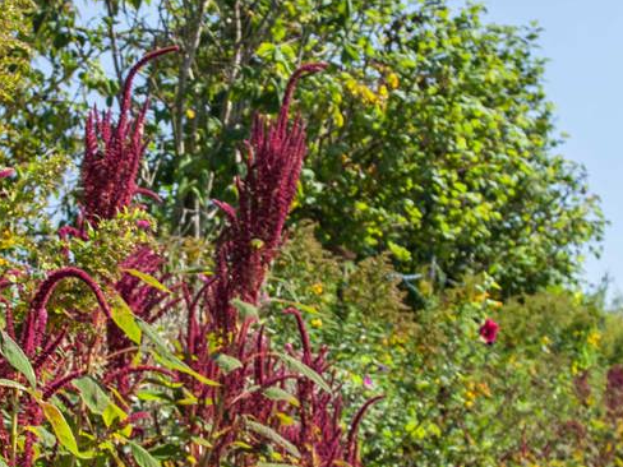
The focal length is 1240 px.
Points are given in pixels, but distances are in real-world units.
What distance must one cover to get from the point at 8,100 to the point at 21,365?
160 cm

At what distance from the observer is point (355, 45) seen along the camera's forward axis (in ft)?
24.4

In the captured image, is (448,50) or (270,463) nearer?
(270,463)

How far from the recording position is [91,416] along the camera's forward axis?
2.27 m

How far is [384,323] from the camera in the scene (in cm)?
482

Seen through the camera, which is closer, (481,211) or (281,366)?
(281,366)

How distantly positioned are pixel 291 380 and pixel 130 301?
137 cm

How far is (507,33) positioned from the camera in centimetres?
1133

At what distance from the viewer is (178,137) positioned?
17.2 ft

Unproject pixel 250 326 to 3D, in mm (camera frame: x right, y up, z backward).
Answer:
(-137, -208, -2777)

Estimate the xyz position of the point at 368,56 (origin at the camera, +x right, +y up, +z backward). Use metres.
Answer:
(0.36, 1.14, -7.98)

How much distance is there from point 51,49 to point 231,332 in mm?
3123

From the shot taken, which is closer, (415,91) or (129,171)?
(129,171)

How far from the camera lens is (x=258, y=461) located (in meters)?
2.68

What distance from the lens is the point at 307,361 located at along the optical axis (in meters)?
3.01

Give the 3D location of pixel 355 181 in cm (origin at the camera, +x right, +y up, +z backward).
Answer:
(30, 35, -848)

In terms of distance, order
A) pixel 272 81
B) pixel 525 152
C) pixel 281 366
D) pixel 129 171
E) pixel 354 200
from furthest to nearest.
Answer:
pixel 525 152 > pixel 354 200 > pixel 272 81 > pixel 281 366 > pixel 129 171

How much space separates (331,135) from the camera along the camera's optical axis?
743cm

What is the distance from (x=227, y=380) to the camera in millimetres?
2595

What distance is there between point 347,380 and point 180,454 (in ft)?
5.10

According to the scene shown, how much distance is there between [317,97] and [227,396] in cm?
419

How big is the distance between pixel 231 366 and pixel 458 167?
686 centimetres

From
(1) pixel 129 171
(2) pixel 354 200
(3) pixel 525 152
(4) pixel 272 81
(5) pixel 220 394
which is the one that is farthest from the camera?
(3) pixel 525 152
